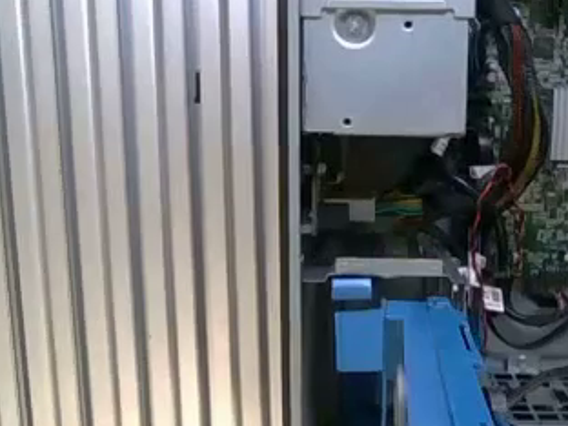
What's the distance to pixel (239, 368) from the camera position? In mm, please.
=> 483 millimetres
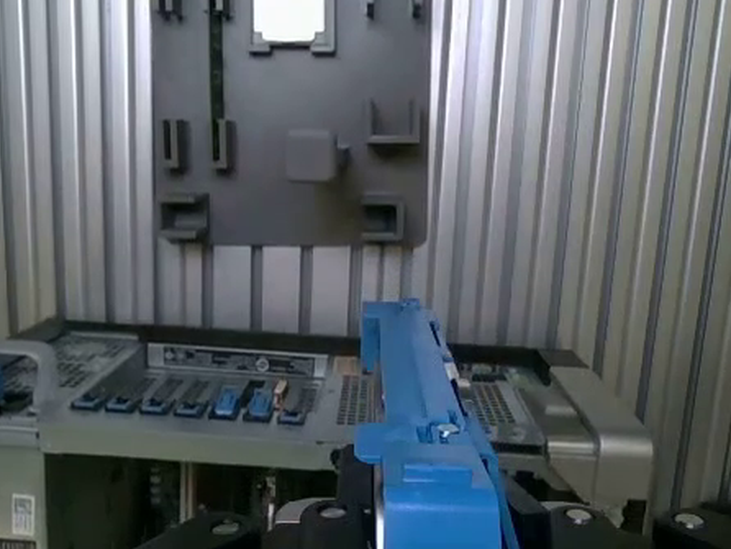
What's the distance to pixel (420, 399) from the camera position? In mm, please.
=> 162 millimetres
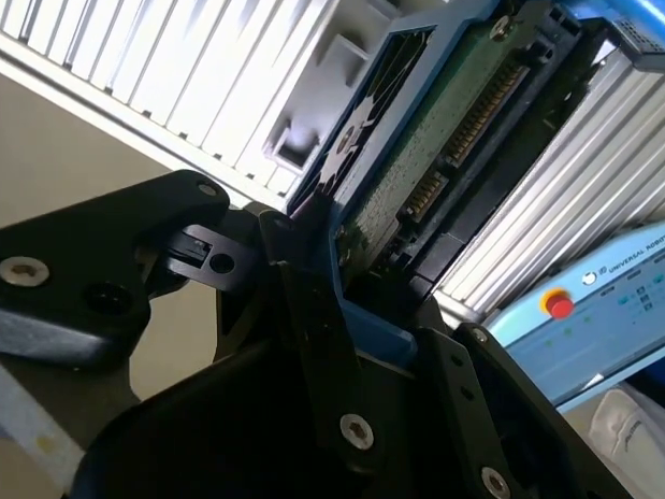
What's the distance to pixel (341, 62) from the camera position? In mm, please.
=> 412 millimetres
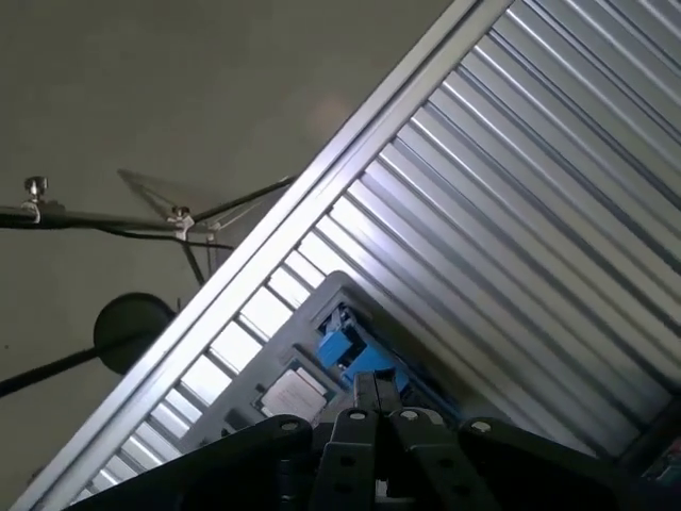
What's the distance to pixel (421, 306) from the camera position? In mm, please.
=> 354 millimetres
